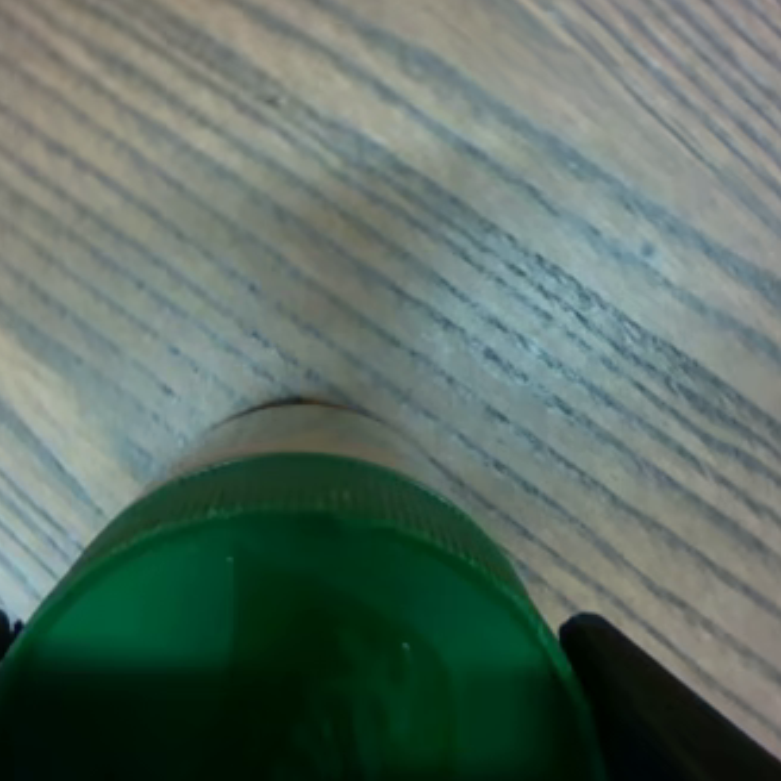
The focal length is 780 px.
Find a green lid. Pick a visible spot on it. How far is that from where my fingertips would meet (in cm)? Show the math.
Where the fingertips would meet: pixel (310, 657), depth ≈ 9.5 cm
Green lid: pixel (284, 648), depth ≈ 7.4 cm
Ahead = object depth - fingertip depth = 7.4 - 9.5 = -2.1 cm
Right of the fingertips ≈ -0.2 cm
Down from the fingertips ≈ -0.8 cm
Straight-line distance = √(ahead² + right² + down²) = √((-2.1)² + (-0.2)² + (-0.8)²) = 2.3 cm
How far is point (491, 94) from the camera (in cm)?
15.5
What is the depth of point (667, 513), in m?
0.159
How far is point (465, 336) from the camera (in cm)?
15.8
